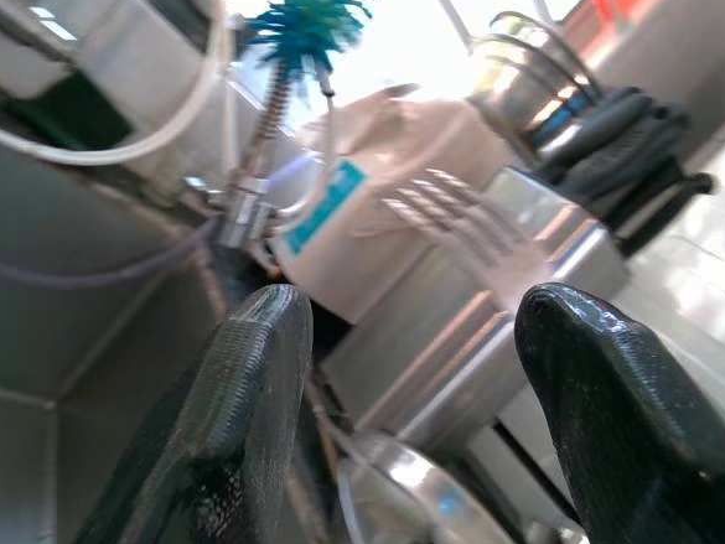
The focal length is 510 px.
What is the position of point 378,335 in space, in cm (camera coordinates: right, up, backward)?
(1.3, -5.1, -39.8)

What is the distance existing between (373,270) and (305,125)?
191 millimetres

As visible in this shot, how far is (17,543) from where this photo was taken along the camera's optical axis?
0.391 meters

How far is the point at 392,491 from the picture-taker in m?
0.321

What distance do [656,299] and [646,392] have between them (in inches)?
25.20

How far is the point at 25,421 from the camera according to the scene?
0.471m

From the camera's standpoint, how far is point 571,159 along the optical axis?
15.11 inches

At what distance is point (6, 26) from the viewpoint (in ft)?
1.118

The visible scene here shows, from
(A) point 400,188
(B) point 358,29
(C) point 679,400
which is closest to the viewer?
(C) point 679,400

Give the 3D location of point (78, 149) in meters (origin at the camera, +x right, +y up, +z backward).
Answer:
(-0.233, 0.101, -0.406)

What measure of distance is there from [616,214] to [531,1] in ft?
1.195

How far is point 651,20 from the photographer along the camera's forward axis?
0.663m

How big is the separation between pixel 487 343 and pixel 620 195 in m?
0.164

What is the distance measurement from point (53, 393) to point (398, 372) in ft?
1.178

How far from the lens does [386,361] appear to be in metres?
0.381

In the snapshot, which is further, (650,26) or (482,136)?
(650,26)

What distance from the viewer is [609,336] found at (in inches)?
2.82

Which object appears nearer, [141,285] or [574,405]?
[574,405]

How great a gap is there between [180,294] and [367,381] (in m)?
0.188

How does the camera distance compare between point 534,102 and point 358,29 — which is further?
point 534,102

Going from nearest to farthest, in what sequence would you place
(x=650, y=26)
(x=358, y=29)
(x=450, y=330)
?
(x=358, y=29), (x=450, y=330), (x=650, y=26)

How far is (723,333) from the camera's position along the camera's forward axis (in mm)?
549

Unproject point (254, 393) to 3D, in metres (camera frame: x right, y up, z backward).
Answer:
(-0.014, -0.016, -0.064)
